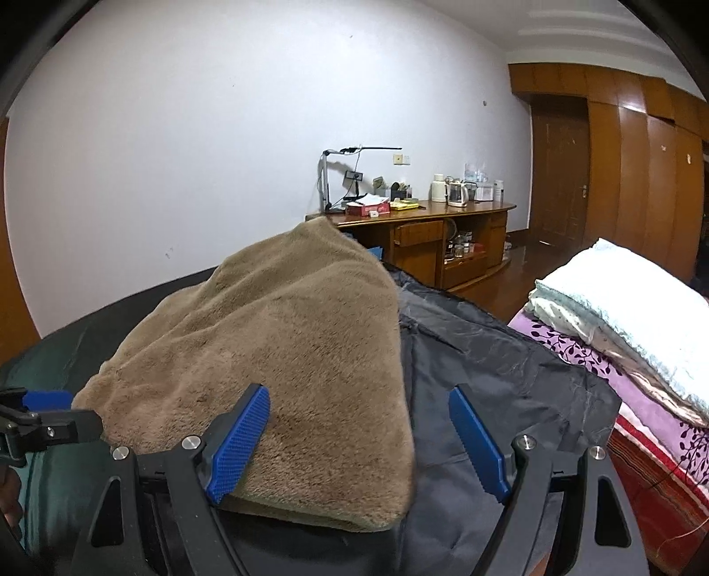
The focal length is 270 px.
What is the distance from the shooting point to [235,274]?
25.3cm

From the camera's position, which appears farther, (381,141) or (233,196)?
(381,141)

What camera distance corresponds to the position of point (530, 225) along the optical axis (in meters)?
3.25

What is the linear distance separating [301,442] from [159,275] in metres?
1.67

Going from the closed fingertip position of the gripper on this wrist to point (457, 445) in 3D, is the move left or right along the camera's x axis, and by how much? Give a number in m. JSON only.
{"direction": "right", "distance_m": 0.066}

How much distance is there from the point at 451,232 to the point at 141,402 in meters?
1.99

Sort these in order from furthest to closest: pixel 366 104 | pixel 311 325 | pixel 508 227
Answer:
pixel 508 227 > pixel 366 104 > pixel 311 325

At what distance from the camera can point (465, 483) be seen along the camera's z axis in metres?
0.14

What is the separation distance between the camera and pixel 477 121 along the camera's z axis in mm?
2098

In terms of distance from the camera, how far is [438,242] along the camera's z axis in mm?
1692

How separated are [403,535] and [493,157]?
10.603 ft

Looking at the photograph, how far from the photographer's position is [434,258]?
68.50 inches

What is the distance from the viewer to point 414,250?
1.62 metres

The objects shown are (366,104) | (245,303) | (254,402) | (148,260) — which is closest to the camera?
(254,402)

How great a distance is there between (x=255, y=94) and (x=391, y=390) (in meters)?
1.74

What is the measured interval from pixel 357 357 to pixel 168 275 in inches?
64.66

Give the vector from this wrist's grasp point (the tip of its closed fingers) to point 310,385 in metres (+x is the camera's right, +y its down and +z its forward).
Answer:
(-0.026, 0.001, 0.001)

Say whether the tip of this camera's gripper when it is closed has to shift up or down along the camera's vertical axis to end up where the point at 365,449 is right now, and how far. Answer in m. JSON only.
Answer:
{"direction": "down", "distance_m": 0.024}

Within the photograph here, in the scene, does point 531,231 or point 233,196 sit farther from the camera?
point 531,231

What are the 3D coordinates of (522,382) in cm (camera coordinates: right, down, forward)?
(14.4, 6.5, 21.0)

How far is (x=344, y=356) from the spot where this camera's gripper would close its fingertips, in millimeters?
23

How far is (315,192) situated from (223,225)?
61.7 cm

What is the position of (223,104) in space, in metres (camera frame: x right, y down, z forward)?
(-0.766, -1.143, 1.076)

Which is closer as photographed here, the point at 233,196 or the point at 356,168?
the point at 233,196

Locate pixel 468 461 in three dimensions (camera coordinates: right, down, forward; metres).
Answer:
(0.072, 0.102, 0.155)

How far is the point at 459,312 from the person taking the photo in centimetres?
31.9

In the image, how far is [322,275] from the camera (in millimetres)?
218
